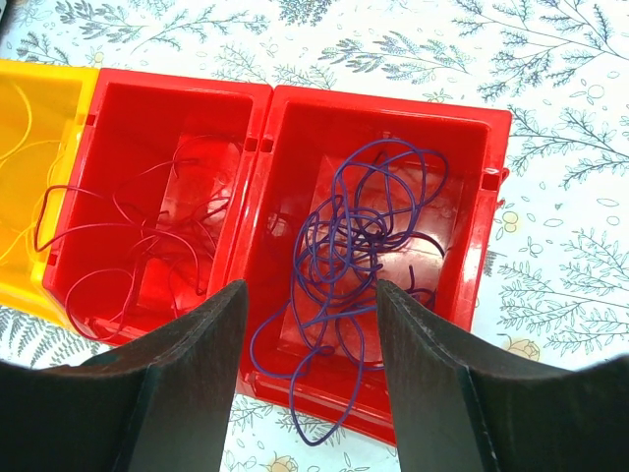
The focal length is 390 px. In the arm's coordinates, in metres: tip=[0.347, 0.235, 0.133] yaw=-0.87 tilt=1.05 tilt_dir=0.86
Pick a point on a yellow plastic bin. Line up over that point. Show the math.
Yellow plastic bin: at (44, 98)
Where the gripper would land: (358, 294)
Gap right in the picture: about -0.230 m
Gap up in the picture: about 0.147 m
Picture right, in the arm's axes = (cos(yaw), sin(yaw)) = (cos(-0.87), sin(-0.87)) = (0.645, -0.764)
Picture up, in the arm's axes = (-sin(yaw), cos(yaw)) = (0.764, 0.645)
Move = gap right * picture right + gap up * picture up = -0.230 * (0.645, -0.764) + 0.147 * (0.764, 0.645) = (-0.036, 0.271) m
Goal = tip + move = (0.347, 0.235) + (-0.036, 0.271) = (0.311, 0.506) m
Length of the move = sqrt((-0.036)^2 + 0.271^2) = 0.273 m
Lined up already (within 0.02 m)? 0.273 >= 0.02, so no
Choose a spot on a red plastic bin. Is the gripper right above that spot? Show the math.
Red plastic bin: at (147, 117)
Where the gripper would land: (358, 294)
Gap right in the picture: about -0.133 m
Gap up in the picture: about 0.117 m
Picture right, in the arm's axes = (cos(yaw), sin(yaw)) = (cos(-0.87), sin(-0.87)) = (0.645, -0.764)
Picture up, in the arm's axes = (-sin(yaw), cos(yaw)) = (0.764, 0.645)
Move = gap right * picture right + gap up * picture up = -0.133 * (0.645, -0.764) + 0.117 * (0.764, 0.645) = (0.004, 0.177) m
Goal = tip + move = (0.347, 0.235) + (0.004, 0.177) = (0.351, 0.412) m
Length of the move = sqrt(0.004^2 + 0.177^2) = 0.177 m
Lined up (within 0.02 m)? 0.177 >= 0.02, so no
